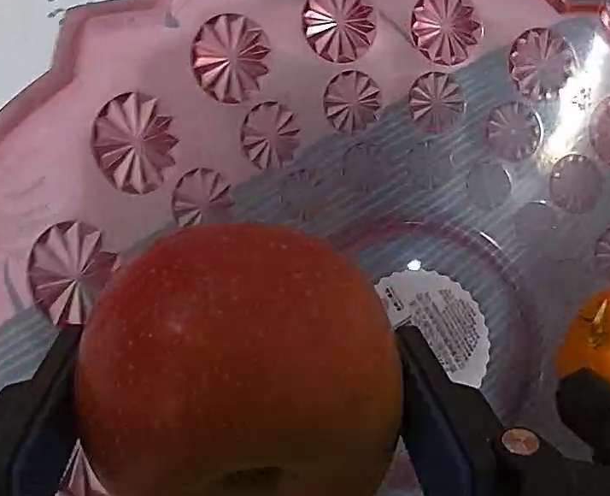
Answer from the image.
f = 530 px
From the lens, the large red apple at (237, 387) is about 7.5 centimeters away.
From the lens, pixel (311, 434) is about 8.0 centimeters away.
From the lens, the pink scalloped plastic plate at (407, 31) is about 18.1 centimeters away.
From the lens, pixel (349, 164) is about 18.7 centimeters away.
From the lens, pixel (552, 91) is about 18.6 centimeters away.
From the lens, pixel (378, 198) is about 19.0 centimeters away.
